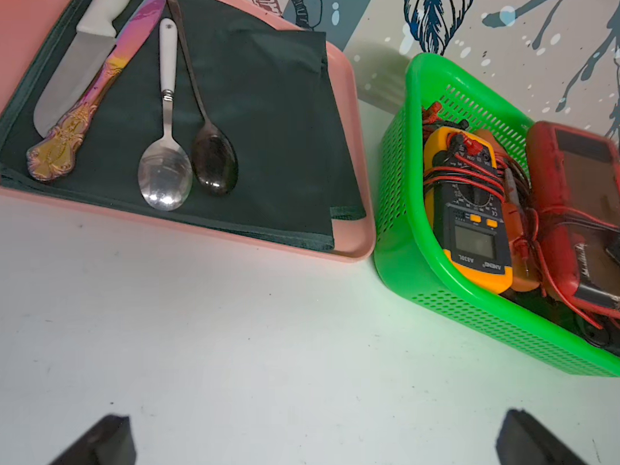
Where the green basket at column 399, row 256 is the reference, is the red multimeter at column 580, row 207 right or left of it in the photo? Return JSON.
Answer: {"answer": "right"}
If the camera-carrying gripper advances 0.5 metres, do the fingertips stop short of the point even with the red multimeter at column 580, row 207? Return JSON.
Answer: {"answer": false}
